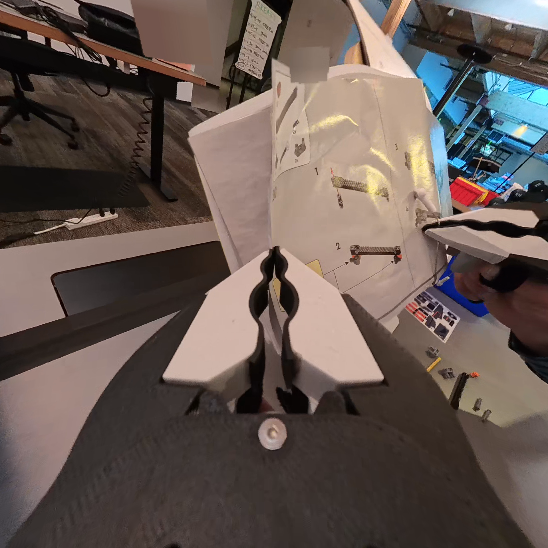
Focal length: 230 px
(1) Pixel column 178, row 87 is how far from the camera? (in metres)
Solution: 3.785 metres
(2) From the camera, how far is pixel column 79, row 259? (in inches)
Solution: 12.6 inches
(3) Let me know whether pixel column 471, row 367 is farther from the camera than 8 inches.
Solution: yep
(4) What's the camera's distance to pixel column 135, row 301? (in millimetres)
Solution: 306 millimetres
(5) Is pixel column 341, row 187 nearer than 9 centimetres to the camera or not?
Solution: nope
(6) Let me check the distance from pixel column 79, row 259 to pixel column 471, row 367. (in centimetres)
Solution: 70.0 centimetres
